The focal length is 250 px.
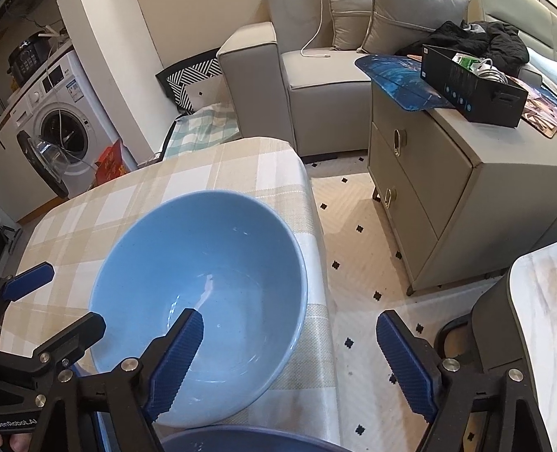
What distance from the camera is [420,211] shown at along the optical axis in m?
0.437

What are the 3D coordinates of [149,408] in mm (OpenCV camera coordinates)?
(-39, 53, 52)

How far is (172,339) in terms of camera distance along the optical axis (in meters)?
0.081

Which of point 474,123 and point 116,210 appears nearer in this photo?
point 474,123

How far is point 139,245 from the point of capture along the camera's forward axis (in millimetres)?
193

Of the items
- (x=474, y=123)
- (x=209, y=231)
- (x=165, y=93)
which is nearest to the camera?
(x=209, y=231)

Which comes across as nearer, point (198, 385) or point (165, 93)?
point (198, 385)

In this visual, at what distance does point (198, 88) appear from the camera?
138.2 cm

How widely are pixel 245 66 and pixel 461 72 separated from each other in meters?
0.610

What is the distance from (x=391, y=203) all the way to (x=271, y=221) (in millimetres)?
526

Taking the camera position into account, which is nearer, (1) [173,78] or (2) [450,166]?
(2) [450,166]

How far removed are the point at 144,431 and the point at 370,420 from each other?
2.058 ft

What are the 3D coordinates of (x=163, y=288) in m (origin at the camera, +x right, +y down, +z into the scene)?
(-0.105, 0.055, 0.207)

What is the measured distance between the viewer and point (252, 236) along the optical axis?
194mm

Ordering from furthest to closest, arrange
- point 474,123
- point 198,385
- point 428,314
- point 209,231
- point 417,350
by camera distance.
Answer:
point 428,314 → point 474,123 → point 209,231 → point 198,385 → point 417,350

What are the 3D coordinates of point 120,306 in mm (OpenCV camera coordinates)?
(-132, 63, 172)

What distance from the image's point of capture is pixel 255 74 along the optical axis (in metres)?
0.684

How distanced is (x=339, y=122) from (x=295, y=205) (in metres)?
0.688

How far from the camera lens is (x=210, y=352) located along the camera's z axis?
19.4cm

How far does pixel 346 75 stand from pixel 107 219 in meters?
0.823

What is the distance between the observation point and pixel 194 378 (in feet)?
0.564

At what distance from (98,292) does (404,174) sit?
0.547 meters

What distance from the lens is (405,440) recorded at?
38.0 centimetres
